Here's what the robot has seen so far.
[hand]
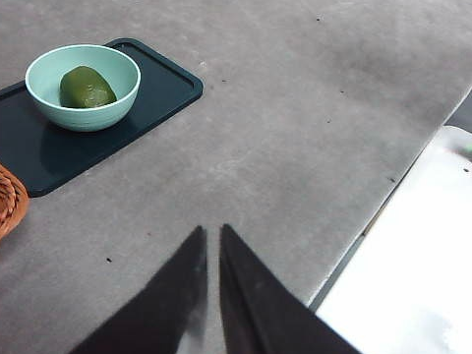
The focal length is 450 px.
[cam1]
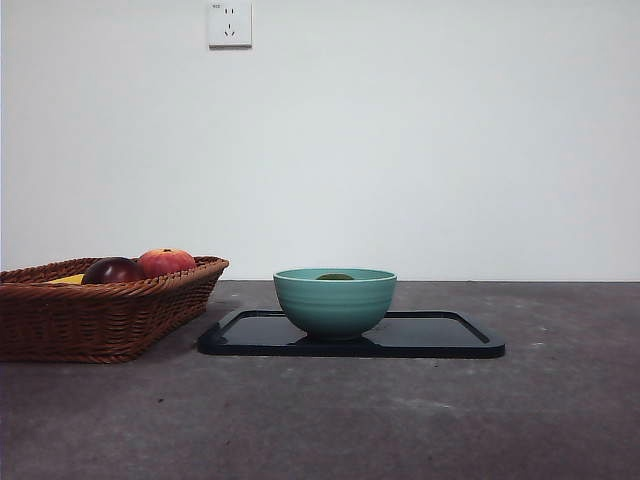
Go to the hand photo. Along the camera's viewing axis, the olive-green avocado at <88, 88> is 49.4 cm out.
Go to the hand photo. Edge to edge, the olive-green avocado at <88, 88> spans 5.4 cm.
